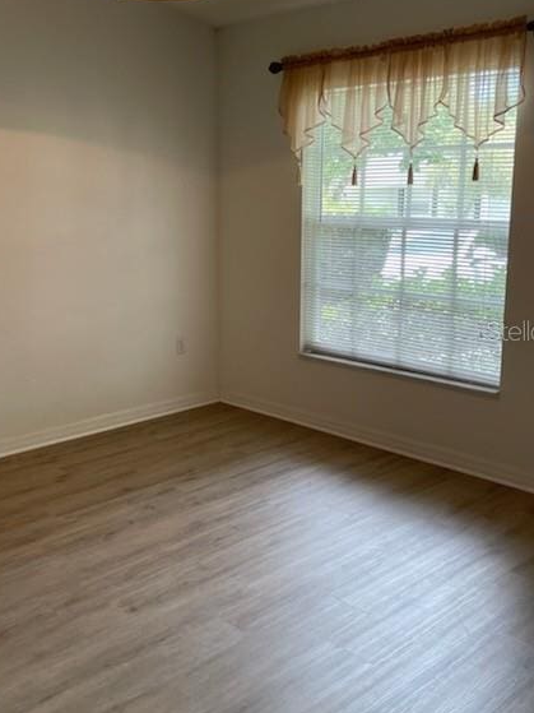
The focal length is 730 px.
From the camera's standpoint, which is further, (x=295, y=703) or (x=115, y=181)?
(x=115, y=181)

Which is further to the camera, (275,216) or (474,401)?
(275,216)

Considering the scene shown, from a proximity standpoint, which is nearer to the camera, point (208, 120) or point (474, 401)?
point (474, 401)

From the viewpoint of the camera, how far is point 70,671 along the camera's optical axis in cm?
228

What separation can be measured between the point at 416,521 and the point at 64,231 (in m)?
2.53

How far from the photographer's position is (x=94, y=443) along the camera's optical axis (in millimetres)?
4374

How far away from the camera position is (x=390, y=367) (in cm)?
429

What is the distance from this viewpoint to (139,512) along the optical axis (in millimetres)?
3421

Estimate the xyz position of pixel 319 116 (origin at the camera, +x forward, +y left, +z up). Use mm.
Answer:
(4255, -307, 1412)

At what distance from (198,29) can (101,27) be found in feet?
2.55

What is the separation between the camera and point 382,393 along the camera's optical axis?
14.2ft

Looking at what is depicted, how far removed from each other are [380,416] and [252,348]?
110 cm

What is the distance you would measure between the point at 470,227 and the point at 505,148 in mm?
420

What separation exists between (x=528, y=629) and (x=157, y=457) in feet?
7.24

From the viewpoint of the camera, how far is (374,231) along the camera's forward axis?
423 cm

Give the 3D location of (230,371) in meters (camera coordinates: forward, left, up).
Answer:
(5.22, 0.27, -0.11)

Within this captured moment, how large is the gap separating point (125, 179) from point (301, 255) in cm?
121

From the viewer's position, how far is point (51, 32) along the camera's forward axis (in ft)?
13.0

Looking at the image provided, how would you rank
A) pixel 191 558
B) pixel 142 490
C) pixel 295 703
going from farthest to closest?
pixel 142 490, pixel 191 558, pixel 295 703

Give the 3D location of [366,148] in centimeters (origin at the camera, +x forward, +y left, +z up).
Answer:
(414, -57, 119)

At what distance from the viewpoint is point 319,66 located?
419 centimetres

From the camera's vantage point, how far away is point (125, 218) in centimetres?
451

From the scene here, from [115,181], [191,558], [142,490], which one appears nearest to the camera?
[191,558]
